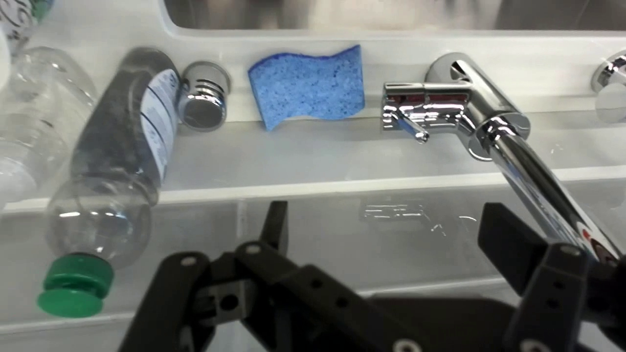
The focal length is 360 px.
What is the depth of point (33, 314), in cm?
24.2
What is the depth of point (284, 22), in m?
0.345
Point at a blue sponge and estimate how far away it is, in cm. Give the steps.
Position in the image: (305, 86)
Edge pixels: (254, 95), (361, 78)
Apparent span = √((361 - 254)² + (95 - 78)²) = 108 px
Real span ≈ 10.5 cm
Distance from the camera = focal length × real span / apparent span = 360 × 10.5 / 108 = 35.0 cm
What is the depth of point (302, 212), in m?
0.316
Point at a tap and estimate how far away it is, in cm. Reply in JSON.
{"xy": [457, 104], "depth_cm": 31.4}
